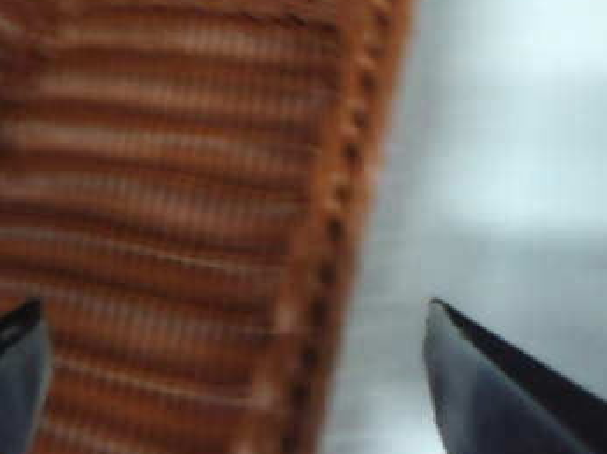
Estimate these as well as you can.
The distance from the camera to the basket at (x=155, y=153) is 11.7 inches.
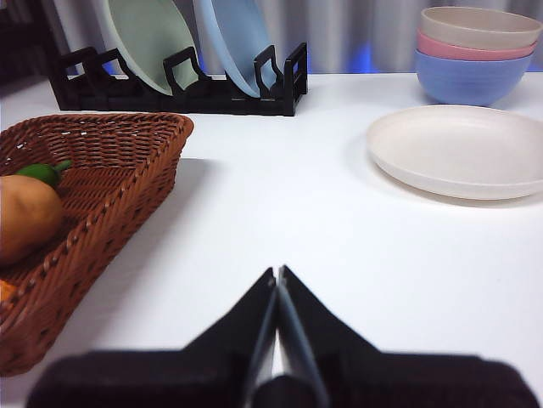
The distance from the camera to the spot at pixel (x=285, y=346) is 4.4 inches.
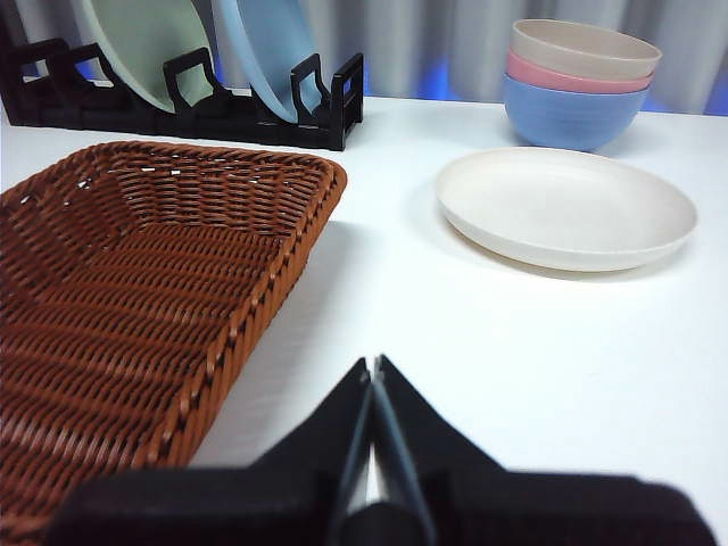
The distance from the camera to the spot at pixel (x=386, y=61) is 28.7 inches.
